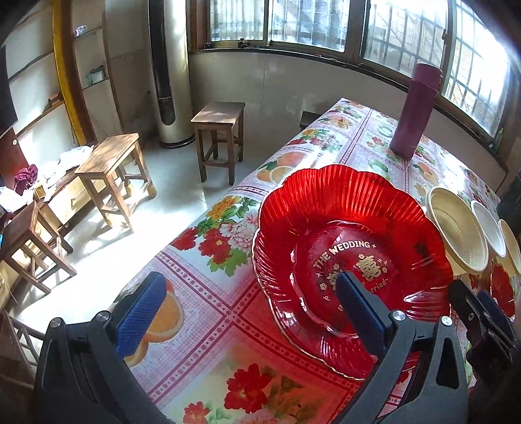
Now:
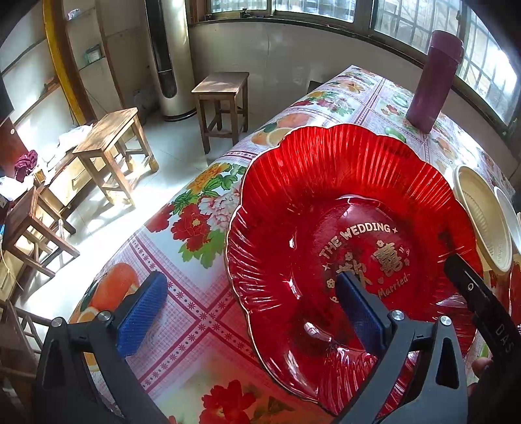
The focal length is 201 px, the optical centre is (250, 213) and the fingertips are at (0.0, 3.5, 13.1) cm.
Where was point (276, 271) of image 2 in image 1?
[283, 277]
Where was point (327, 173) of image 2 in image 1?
[318, 204]
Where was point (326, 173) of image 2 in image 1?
[317, 204]
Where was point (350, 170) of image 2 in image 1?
[336, 201]
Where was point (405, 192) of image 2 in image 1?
[383, 215]
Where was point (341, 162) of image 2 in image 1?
[329, 196]
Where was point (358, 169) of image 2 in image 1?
[343, 201]
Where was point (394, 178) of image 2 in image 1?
[373, 205]
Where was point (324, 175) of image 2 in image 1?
[315, 206]
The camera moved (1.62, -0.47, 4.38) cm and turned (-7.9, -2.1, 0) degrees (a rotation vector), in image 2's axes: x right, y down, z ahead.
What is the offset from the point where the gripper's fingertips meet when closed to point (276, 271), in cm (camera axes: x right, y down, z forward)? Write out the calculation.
Same point in image 1: (283, 277)
Lens distortion: small
With the camera's turn undone = (283, 277) rotated by (7.9, 2.1, 0) degrees = (289, 248)
Disparity in y = 248 − 271 = -23 px
Pixels from centre = 248 − 213 = 35 px
Depth = (focal length × move down − pixels from centre × move ahead) / disparity = (201 × (-0.47) − 35 × 4.38) / (-23) = (-94.47 − 153.3) / (-23) = -247.77 / (-23) = 10.8 cm
Right of the camera = (x − centre x) × depth / focal length = (276 − 250) × 10.8 / 201 = 1.4 cm
Down from the camera = (y − centre y) × depth / focal length = (271 − 213) × 10.8 / 201 = 3.1 cm
From the fingertips = (right, down, depth) − fingertips = (1.4, 3.1, 10.8) − (0.0, 3.5, 13.1) = (1.4, -0.4, -2.3) cm
Is that point where the fingertips would close? yes
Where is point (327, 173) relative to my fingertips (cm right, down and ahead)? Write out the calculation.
Same point in image 1: (318, 204)
Lens distortion: small
With the camera's turn undone = (318, 204) rotated by (7.9, 2.1, 0) degrees = (327, 176)
Disparity in y = 176 − 173 = 3 px, too small to triangulate
Depth by eye ≈ 13.9 cm
Right of the camera ≈ 5.7 cm
Down from the camera ≈ -3.0 cm
From the fingertips = (right, down, depth) − fingertips = (5.7, -3.0, 13.9) − (0.0, 3.5, 13.1) = (5.7, -6.5, 0.8) cm
Is that point where the fingertips would close? no
